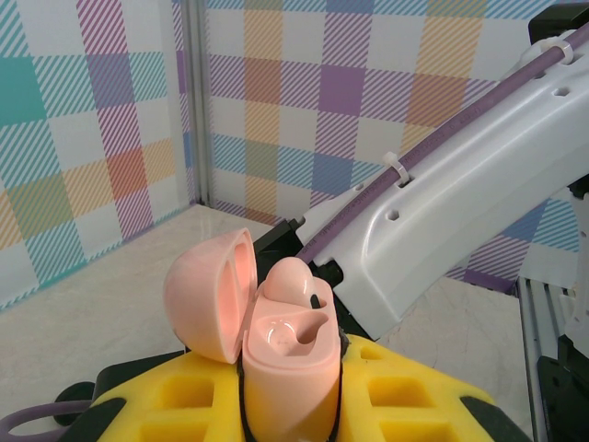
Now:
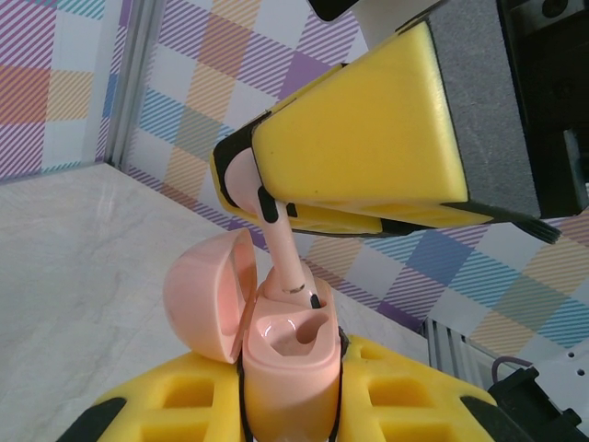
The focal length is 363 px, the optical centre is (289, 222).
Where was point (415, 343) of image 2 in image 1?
[505, 305]
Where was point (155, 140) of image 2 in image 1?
[230, 174]
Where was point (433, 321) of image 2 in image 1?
[527, 279]
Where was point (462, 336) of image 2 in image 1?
[563, 289]
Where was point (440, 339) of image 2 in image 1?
[535, 296]
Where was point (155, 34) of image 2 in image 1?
[207, 89]
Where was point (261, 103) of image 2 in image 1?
[305, 119]
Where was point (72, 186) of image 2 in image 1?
[176, 230]
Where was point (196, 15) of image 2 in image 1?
[234, 63]
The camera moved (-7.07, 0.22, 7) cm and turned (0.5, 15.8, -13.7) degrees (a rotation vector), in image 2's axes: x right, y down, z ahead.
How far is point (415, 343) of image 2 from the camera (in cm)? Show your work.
Match in image 1: (505, 305)
Lens distortion: small
Without the rotation = (505, 305) rotated by (-0.5, -15.8, 13.7) degrees = (365, 332)
Shift in x = 365 - 415 = -50 px
Pixels from centre = 365 - 289 = 76 px
Depth = (focal length * move right - pixels from centre * move ahead) / shift = (363 * (-7.07) - 76 * 7) / (-50) = (-2566.41 - 532) / (-50) = -3098.41 / (-50) = 62.0 cm
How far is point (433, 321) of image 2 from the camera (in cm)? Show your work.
Match in image 1: (527, 279)
Lens distortion: small
Without the rotation = (527, 279) rotated by (-0.5, -15.8, 13.7) degrees = (387, 313)
Shift in x = 387 - 433 = -46 px
Pixels from centre = 387 - 289 = 98 px
Depth = (focal length * move right - pixels from centre * move ahead) / shift = (363 * (-7.07) - 98 * 7) / (-46) = (-2566.41 - 686) / (-46) = -3252.41 / (-46) = 70.7 cm
